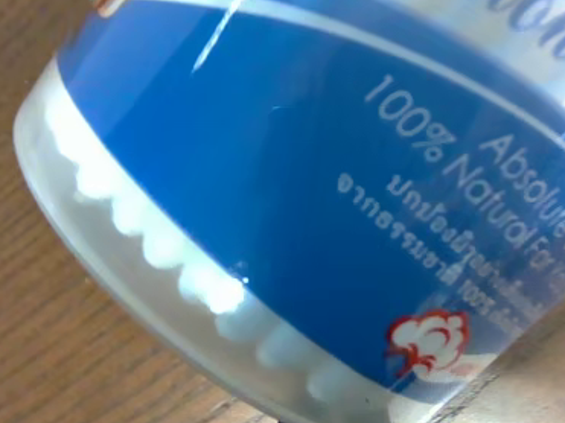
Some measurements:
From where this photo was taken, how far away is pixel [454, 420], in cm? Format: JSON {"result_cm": 11.1}
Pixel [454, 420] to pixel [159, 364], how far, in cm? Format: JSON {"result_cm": 7.5}
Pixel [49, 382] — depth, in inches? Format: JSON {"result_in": 5.4}
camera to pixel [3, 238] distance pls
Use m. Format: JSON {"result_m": 0.138}
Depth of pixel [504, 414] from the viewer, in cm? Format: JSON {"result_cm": 10.8}
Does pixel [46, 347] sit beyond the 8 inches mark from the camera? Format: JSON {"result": false}
